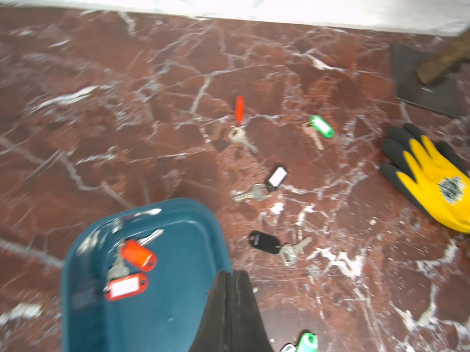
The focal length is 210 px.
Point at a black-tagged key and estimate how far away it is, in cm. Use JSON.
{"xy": [263, 241], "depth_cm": 30.5}
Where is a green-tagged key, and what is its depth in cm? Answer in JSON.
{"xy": [315, 119], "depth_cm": 38.3}
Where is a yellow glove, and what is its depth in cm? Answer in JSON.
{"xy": [428, 176], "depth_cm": 34.9}
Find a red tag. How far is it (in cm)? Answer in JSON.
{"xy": [240, 97], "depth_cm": 36.4}
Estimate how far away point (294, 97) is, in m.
0.398
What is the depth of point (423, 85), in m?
0.444
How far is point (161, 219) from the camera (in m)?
0.291
